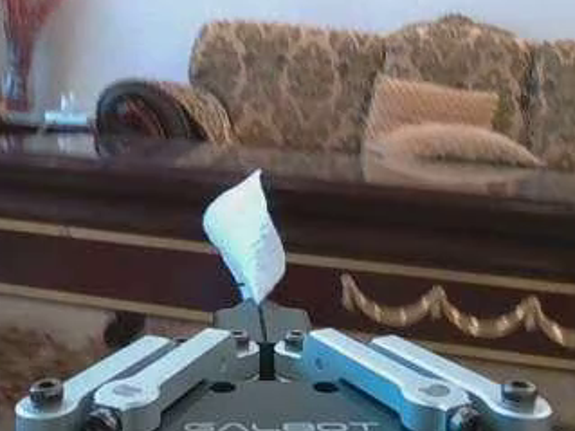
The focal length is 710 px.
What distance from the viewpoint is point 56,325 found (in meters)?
1.812

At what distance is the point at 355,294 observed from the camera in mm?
915

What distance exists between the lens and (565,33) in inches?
113.17

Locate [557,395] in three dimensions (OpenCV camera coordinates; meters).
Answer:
(0.609, 0.406, 1.700)

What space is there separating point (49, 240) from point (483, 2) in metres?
2.423

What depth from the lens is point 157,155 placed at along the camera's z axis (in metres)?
1.025

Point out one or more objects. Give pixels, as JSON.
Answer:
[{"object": "paper", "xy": [247, 237]}]

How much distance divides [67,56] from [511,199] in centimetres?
269.6

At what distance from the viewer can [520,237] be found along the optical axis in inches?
34.45

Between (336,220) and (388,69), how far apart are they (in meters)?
1.914

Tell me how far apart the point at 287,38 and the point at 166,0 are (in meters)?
0.673

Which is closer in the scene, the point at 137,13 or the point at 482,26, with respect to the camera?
the point at 482,26

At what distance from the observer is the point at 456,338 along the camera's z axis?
0.910 m

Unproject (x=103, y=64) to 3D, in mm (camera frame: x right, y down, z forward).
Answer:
(-836, -689, 3108)

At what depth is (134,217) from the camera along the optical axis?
3.051 ft

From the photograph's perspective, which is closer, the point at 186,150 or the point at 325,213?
the point at 325,213

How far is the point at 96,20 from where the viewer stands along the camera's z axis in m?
3.092

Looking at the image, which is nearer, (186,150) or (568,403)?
(186,150)
